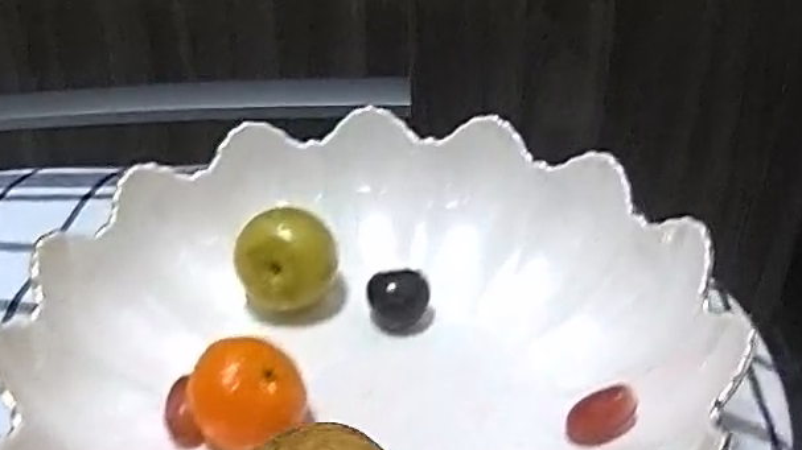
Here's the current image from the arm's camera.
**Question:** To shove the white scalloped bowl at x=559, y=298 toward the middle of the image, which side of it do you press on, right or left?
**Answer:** Right

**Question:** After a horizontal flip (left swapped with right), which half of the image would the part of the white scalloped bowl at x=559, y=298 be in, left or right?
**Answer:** Left

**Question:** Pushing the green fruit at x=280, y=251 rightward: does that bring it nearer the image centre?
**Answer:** Yes

